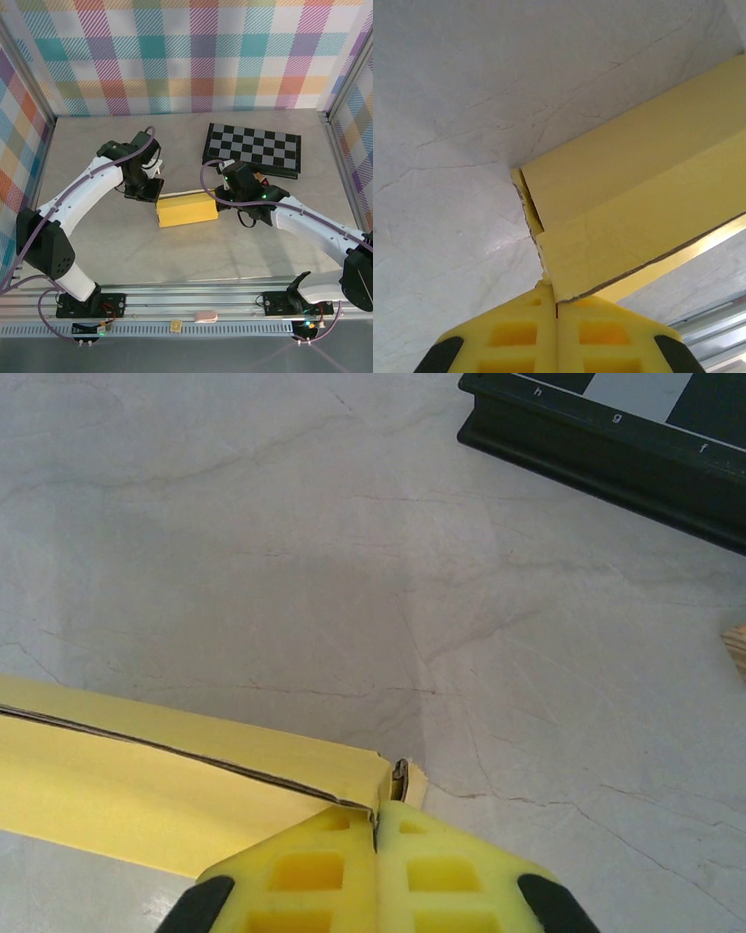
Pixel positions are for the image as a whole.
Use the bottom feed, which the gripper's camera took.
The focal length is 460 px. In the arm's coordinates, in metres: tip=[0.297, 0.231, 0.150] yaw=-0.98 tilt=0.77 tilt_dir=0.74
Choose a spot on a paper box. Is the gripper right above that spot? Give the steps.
Paper box: pixel (152, 781)
Where the gripper would land: (413, 808)
Error right in the image: about -0.046 m
Error up in the image: about 0.009 m
Image right, in the arm's axes = (cos(yaw), sin(yaw)) = (cos(-0.98), sin(-0.98)) = (0.557, -0.830)
Image up, in the arm's axes = (-sin(yaw), cos(yaw)) = (0.830, 0.557)
Move = error right * image right + error up * image up = -0.046 * (0.557, -0.830) + 0.009 * (0.830, 0.557) = (-0.018, 0.043) m
Target = tip + move = (0.297, 0.231) + (-0.018, 0.043) = (0.279, 0.274) m
Length of the move = sqrt((-0.018)^2 + 0.043^2) = 0.047 m
Lined up (within 0.02 m)? 0.047 >= 0.02, so no
